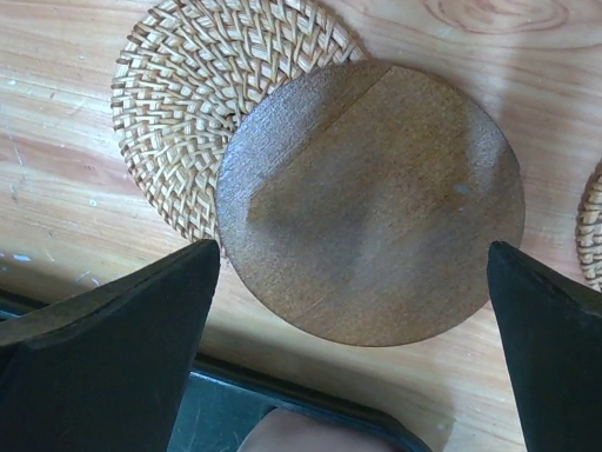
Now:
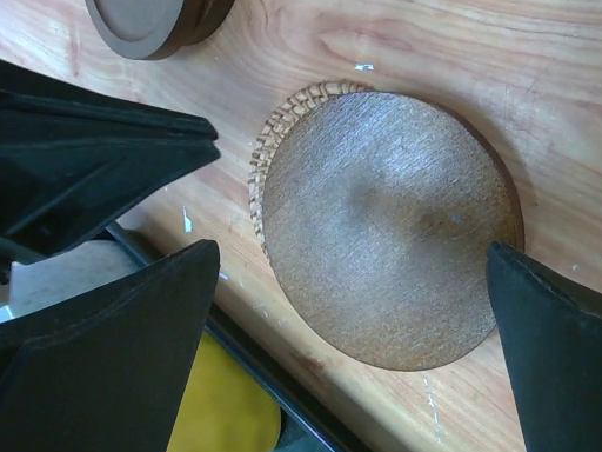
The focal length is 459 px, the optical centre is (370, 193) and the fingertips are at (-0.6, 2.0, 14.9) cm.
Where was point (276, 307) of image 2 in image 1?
[108, 269]
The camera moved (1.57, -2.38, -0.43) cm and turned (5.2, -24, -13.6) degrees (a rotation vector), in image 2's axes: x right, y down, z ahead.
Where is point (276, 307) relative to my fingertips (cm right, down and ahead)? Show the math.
Same point in image 1: (108, 269)
Lens distortion: small
Without the rotation = (108, 269) rotated by (-5.2, 24, 13.6) degrees = (308, 264)
Parallax in y = 264 - 307 = -43 px
Pixels from centre = 264 - 193 = 71 px
Depth = (focal length · move down - pixels from centre · move ahead) / parallax = (459 · (-2.38) - 71 · (-0.43)) / (-43) = (-1092.42 - (-30.53)) / (-43) = -1061.89 / (-43) = 24.7 cm
Right of the camera = (x - centre x) · depth / focal length = (276 - 370) · 24.7 / 459 = -5.1 cm
Down from the camera = (y - centre y) · depth / focal length = (307 - 193) · 24.7 / 459 = 6.1 cm
Offset = (right, down, depth) - fingertips = (-5.1, 6.1, 24.7) - (-0.6, 2.0, 14.9) = (-4.5, 4.1, 9.8) cm
Between the fingers? no
